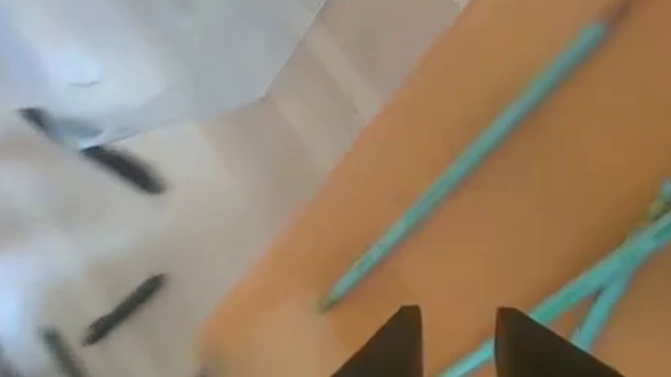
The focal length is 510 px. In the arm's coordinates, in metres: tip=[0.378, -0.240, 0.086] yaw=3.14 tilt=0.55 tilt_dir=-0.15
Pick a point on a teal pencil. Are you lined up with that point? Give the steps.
Teal pencil: at (593, 36)
Going straight down, the gripper lands at: (560, 248)
Offset right in the picture ≈ 0.006 m
Offset up in the picture ≈ 0.070 m
Picture right, in the arm's axes = (cos(yaw), sin(yaw)) = (cos(3.14), sin(3.14)) = (-1.000, 0.002)
Picture up, in the arm's axes = (-sin(yaw), cos(yaw)) = (-0.002, -1.000)
Move = offset right × picture right + offset up × picture up = 0.006 × (-1.000, 0.002) + 0.070 × (-0.002, -1.000) = (-0.006, -0.070) m
Goal = tip + move = (0.378, -0.240) + (-0.006, -0.070) = (0.372, -0.310) m
Distance to move = √((-0.006)² + (-0.070)²) = 0.070 m
Lined up (within 0.02 m)? 0.070 ≥ 0.02, so no
